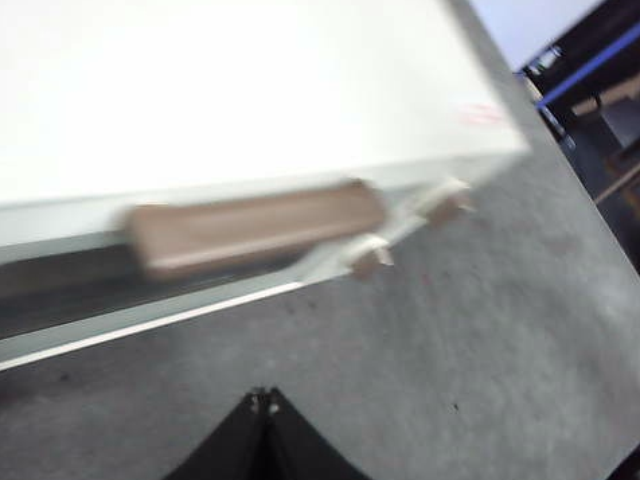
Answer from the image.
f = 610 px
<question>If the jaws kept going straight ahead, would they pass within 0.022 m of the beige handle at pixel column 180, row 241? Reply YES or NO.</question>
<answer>NO</answer>
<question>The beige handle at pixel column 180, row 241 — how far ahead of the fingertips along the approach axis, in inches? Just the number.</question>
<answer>3.8</answer>
